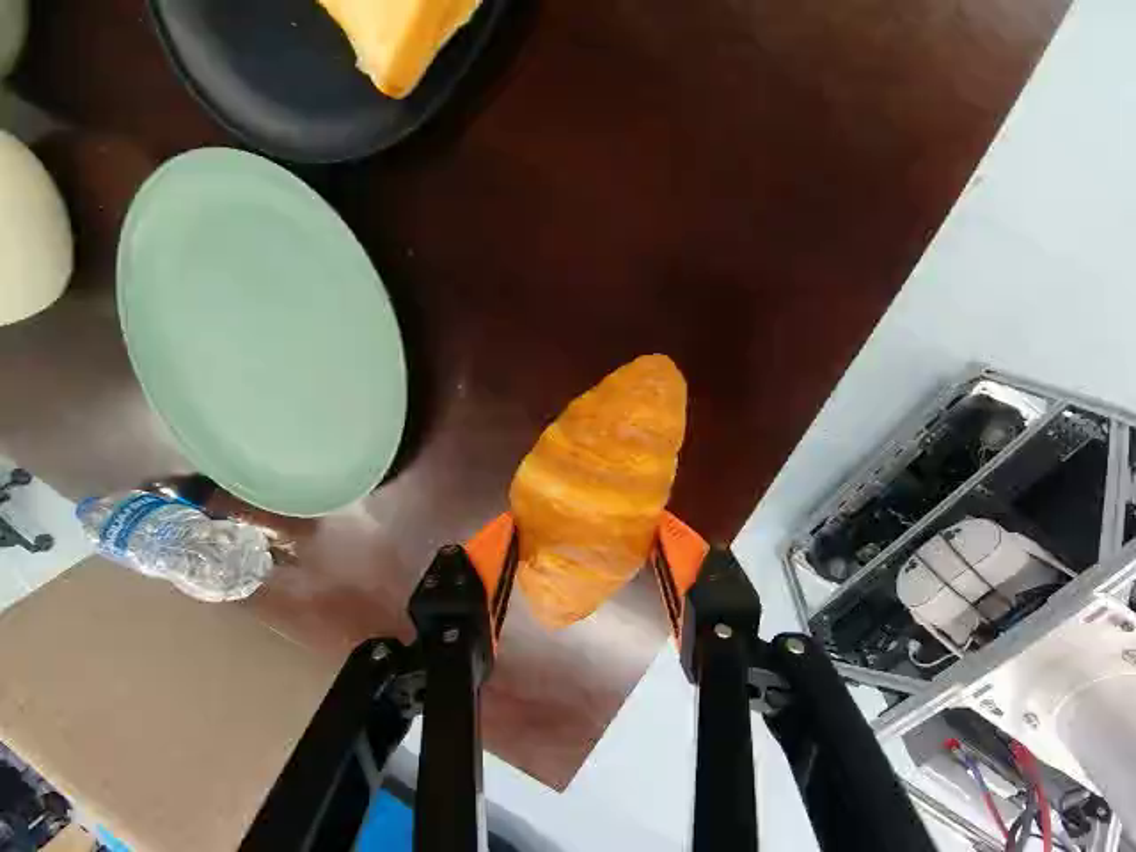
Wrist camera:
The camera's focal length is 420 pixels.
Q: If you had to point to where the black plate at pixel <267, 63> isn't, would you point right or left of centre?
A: right
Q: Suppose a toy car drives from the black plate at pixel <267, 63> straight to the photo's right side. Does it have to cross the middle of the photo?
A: yes
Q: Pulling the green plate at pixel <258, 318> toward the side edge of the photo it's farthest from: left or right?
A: right
